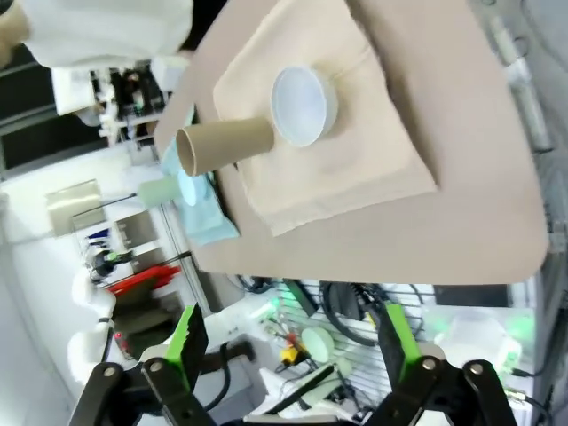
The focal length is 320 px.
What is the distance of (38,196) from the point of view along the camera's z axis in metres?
3.513

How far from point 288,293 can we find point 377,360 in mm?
374

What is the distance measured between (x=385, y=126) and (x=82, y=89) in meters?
3.431

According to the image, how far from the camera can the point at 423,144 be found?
0.353 metres

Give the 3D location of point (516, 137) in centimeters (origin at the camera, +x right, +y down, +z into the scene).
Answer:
(23.3, -8.2, 25.8)

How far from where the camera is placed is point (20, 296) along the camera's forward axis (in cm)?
321.9

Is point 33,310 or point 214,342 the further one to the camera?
point 33,310

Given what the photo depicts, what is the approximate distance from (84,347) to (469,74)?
1.243 m

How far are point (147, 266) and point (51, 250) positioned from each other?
1479 millimetres

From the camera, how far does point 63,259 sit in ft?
12.126

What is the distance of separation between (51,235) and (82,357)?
374.6 centimetres

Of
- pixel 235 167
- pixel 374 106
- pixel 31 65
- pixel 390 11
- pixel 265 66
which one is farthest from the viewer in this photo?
pixel 31 65

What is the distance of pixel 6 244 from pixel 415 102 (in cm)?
492.6

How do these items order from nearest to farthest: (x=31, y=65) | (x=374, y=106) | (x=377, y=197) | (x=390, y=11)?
(x=390, y=11), (x=374, y=106), (x=377, y=197), (x=31, y=65)

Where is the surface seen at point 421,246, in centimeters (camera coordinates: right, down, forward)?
(18.0, 3.6, 40.1)

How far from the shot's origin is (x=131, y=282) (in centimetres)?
381.0

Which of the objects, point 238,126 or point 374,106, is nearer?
point 374,106

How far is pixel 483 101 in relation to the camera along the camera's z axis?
27.5 centimetres

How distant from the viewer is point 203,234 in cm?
104.9

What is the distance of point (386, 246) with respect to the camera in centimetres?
45.1

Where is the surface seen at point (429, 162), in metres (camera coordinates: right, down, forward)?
(0.172, -0.067, 0.355)

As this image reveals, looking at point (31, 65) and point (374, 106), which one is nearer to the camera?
point (374, 106)

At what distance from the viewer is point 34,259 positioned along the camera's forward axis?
11.299 ft
